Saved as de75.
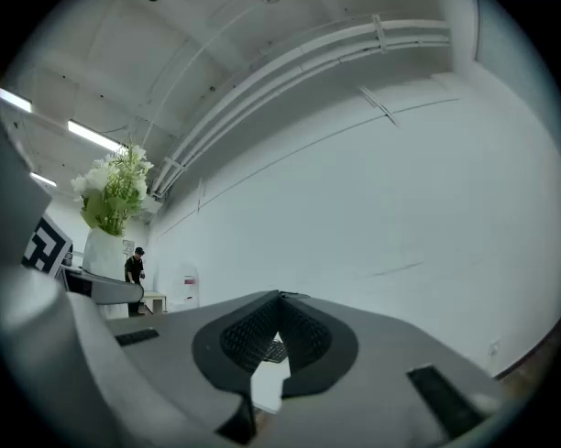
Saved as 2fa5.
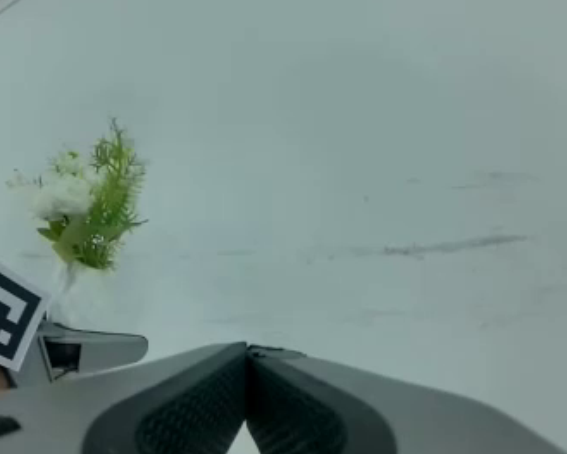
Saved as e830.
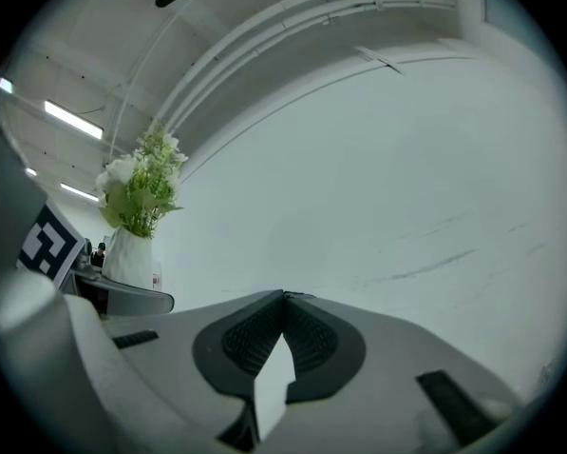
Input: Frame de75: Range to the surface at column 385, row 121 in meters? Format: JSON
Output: {"value_m": 0.92}
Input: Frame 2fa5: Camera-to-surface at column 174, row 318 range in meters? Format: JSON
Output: {"value_m": 0.42}
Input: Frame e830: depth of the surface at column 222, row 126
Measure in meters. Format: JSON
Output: {"value_m": 1.47}
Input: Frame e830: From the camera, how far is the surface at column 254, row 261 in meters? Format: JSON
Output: {"value_m": 0.69}
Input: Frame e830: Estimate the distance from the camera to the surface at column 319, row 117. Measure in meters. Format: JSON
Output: {"value_m": 0.73}
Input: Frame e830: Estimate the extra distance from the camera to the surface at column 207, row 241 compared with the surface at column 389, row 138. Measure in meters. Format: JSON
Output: {"value_m": 0.45}
